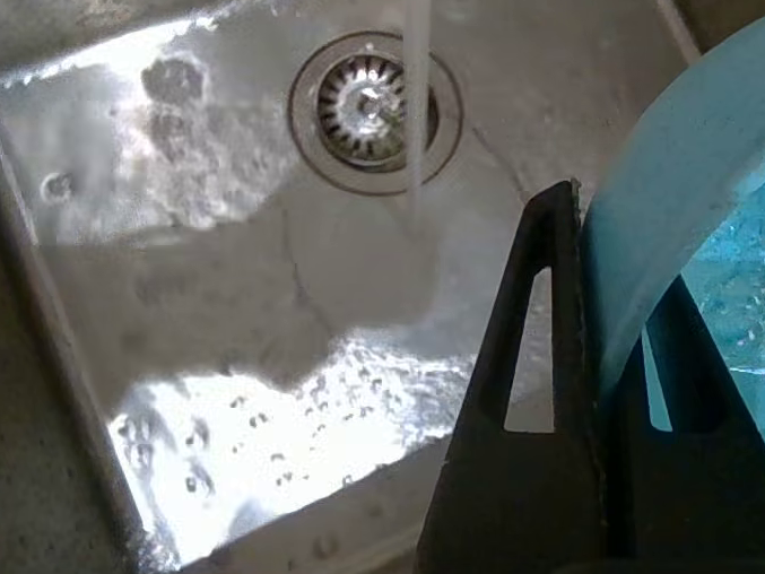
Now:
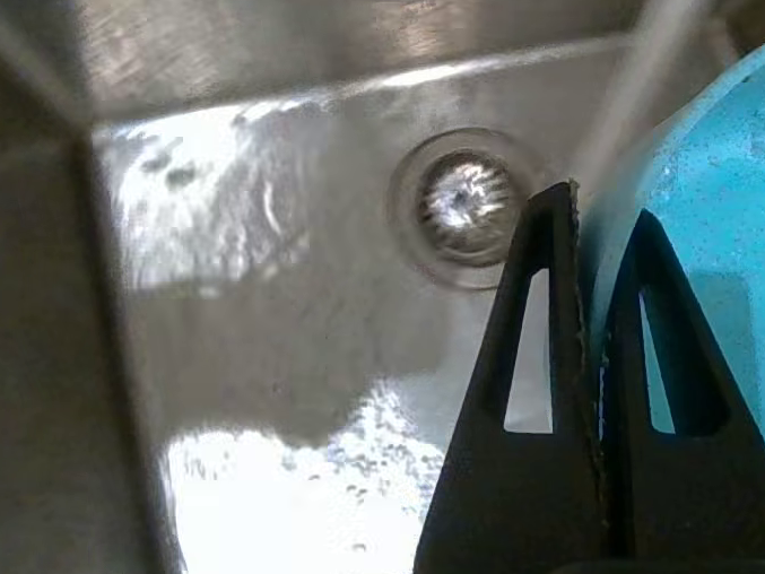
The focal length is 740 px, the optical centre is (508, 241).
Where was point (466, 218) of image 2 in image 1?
[371, 126]
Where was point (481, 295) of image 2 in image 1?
[395, 202]
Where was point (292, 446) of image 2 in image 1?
[228, 376]
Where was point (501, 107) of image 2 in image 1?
[391, 5]
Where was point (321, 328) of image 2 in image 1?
[239, 256]
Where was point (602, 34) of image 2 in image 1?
out of view
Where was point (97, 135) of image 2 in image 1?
out of view
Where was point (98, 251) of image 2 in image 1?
out of view
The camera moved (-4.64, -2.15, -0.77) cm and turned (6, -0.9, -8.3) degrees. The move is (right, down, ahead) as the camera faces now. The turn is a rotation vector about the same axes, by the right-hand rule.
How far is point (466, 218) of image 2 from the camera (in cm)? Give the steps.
Same point in image 1: (371, 126)
Lens distortion: small
With the camera's turn undone = (371, 126) rotated by (-6, 0.9, 8.3) degrees = (397, 187)
Parallax in x = 397 - 466 = -69 px
Pixels from centre = 397 - 508 = -111 px
Depth = (focal length * move right - pixels from centre * move ahead) / parallax = (740 * (-4.64) - (-111) * (-0.77)) / (-69) = (-3433.6 - 85.47) / (-69) = -3519.07 / (-69) = 51.0 cm
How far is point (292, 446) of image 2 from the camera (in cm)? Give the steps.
Same point in image 1: (228, 376)
Lens distortion: small
With the camera's turn undone = (228, 376) rotated by (-6, 0.9, 8.3) degrees = (213, 414)
Parallax in x = 213 - 292 = -79 px
Pixels from centre = 213 - 508 = -295 px
Depth = (focal length * move right - pixels from centre * move ahead) / parallax = (740 * (-4.64) - (-295) * (-0.77)) / (-79) = (-3433.6 - 227.15) / (-79) = -3660.75 / (-79) = 46.3 cm
